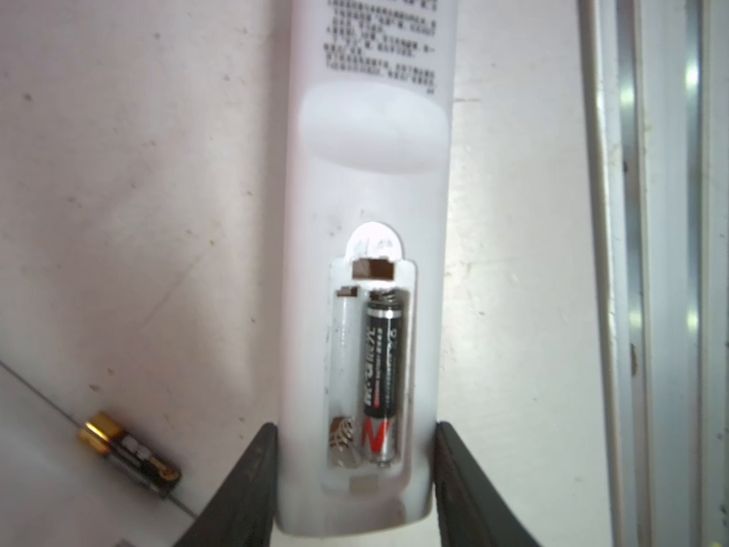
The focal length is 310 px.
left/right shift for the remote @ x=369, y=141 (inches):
0.2 to the right
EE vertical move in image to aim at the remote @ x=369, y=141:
up
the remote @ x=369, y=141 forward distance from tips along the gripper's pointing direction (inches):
1.0
